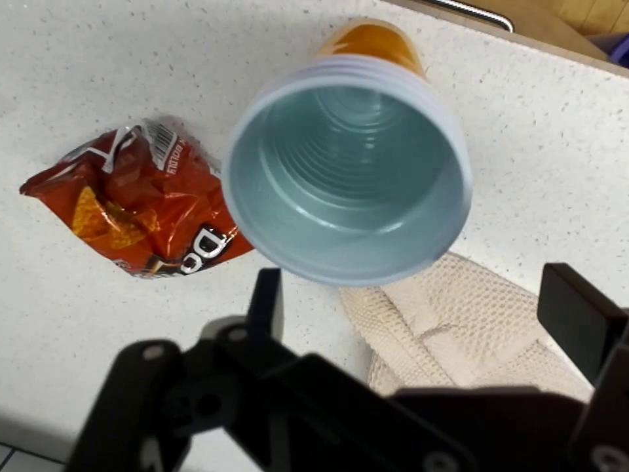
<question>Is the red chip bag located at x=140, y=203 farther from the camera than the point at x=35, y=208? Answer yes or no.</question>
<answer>No</answer>
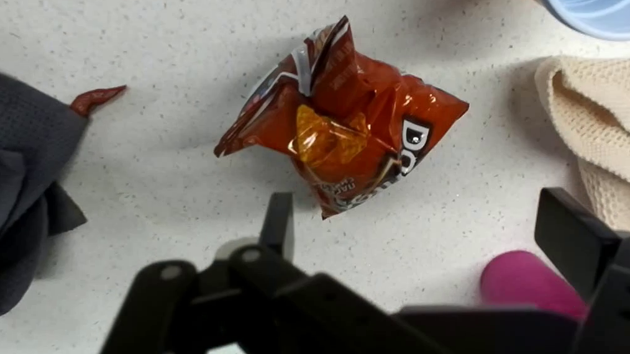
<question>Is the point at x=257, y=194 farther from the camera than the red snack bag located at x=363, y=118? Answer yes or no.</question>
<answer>Yes</answer>
